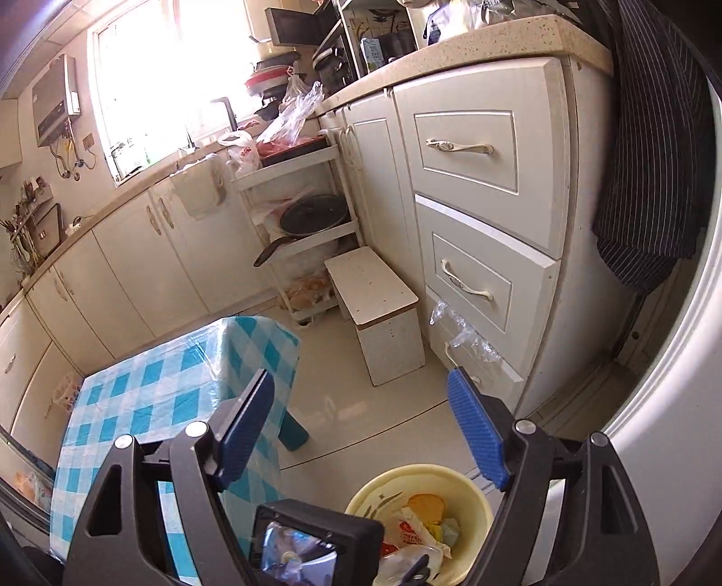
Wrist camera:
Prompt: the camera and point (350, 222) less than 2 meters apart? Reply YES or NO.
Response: YES

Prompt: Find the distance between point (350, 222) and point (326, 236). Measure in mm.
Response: around 101 millimeters

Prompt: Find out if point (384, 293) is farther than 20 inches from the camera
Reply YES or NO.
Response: YES

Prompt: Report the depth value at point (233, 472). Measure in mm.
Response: around 70 millimeters

